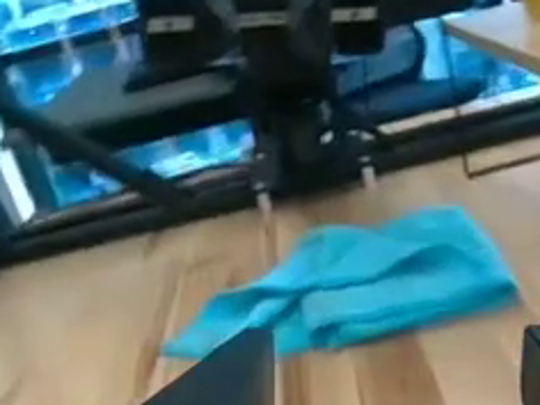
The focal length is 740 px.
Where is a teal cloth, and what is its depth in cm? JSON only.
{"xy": [376, 282], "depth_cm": 50.7}
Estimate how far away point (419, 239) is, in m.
0.55
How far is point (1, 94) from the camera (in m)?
0.73
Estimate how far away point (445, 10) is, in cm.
111.1
